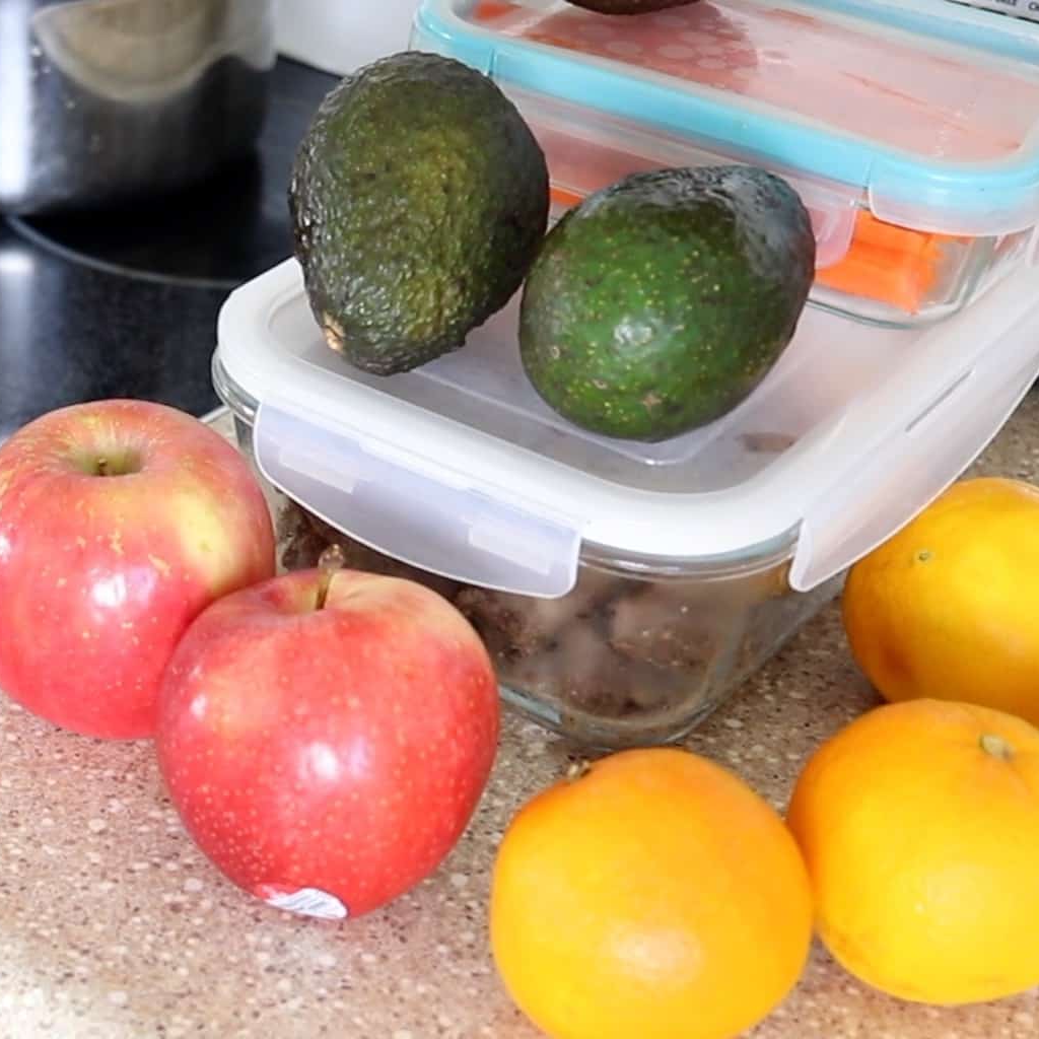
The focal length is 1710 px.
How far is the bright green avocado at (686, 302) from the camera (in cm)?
49.8
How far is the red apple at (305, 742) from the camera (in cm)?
47.7
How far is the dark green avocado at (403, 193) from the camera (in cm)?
52.2
